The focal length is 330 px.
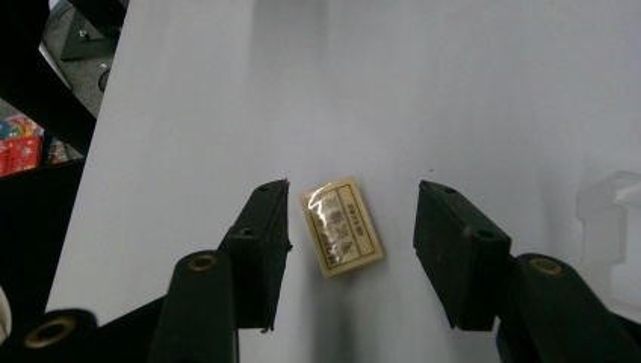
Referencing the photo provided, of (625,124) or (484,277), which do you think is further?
(625,124)

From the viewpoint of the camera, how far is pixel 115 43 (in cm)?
111.0

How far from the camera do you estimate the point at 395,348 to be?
0.379 feet

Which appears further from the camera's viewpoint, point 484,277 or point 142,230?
point 142,230

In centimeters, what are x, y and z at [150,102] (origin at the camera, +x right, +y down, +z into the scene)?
(-8.6, -4.0, 16.6)

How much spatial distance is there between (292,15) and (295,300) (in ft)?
0.466

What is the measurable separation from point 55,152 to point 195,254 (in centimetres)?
114.5

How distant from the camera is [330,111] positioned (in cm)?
15.1

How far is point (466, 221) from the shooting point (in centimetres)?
7.4

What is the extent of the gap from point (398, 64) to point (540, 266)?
116 millimetres

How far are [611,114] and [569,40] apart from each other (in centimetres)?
4.0

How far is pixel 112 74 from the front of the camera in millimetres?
176

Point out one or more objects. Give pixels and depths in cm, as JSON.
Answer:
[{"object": "small cream eraser", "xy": [340, 229], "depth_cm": 11.9}]

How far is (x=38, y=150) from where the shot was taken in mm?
924

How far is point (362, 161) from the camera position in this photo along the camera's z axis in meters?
0.141

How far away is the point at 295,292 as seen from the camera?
12.6 cm

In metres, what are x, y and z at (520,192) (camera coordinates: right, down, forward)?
(0.079, 0.005, 0.128)

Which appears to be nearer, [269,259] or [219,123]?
[269,259]
